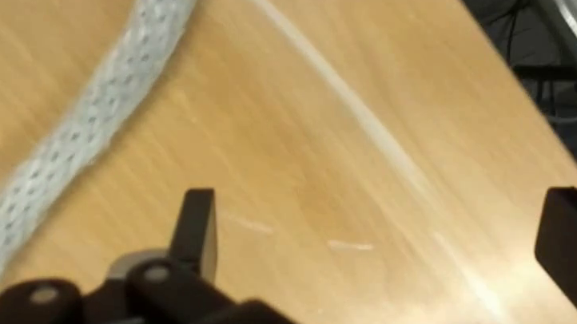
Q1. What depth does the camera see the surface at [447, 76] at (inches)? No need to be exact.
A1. Maybe 9 inches.

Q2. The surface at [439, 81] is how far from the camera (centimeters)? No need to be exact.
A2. Around 22 centimeters.

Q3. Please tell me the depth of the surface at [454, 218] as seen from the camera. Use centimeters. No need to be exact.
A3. I'd say 23 centimeters.

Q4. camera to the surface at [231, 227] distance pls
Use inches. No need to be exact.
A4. The depth is 8 inches.

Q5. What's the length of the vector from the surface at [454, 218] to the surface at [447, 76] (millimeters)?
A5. It comes to 56 millimeters.

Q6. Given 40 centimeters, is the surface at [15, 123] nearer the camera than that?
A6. Yep.

